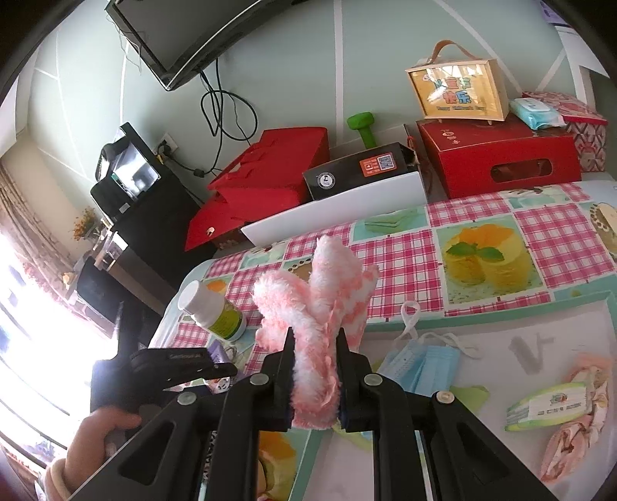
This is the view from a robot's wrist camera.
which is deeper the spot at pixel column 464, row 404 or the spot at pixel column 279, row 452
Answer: the spot at pixel column 279, row 452
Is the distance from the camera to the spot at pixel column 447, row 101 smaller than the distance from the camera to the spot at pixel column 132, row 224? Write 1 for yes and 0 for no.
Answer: 1
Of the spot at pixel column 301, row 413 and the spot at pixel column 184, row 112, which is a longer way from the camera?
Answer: the spot at pixel column 184, row 112
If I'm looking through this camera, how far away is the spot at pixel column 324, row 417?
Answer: 2.9 in
